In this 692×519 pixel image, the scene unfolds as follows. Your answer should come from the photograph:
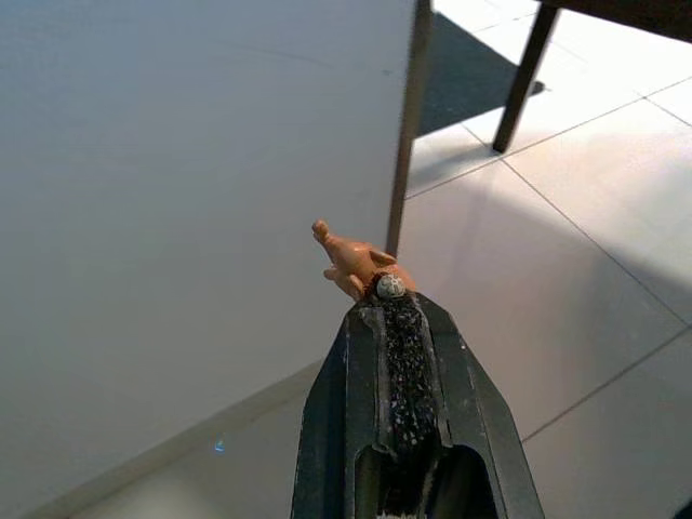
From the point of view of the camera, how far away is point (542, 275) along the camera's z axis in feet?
2.928

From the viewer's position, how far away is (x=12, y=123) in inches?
10.16

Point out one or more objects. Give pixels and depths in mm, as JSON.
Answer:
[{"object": "small orange key charm", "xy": [353, 261], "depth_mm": 112}]

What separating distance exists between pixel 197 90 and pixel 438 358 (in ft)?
0.941

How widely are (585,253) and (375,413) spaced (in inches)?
39.18

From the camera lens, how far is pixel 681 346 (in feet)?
2.718

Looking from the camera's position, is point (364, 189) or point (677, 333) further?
point (677, 333)

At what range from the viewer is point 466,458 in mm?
69

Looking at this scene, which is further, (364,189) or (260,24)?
(364,189)

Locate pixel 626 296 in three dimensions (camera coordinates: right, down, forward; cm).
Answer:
(56.2, 8.9, 87.2)

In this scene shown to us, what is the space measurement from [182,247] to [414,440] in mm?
370

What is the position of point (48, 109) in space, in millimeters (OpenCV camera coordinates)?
(-180, -86, 262)

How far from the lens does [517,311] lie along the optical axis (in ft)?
2.780

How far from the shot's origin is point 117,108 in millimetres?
283

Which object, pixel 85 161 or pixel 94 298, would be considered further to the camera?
pixel 94 298

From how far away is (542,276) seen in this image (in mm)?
891

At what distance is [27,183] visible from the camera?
0.287 m

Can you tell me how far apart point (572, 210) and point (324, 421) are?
42.38 inches
